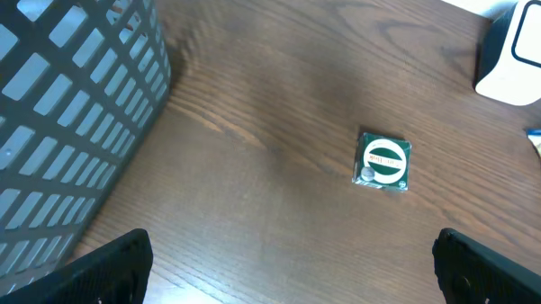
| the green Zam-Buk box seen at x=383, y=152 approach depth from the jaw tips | 10.0 in |
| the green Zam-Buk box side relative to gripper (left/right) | Right |
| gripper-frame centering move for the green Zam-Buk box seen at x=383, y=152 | Right 4.6 in and down 3.9 in |
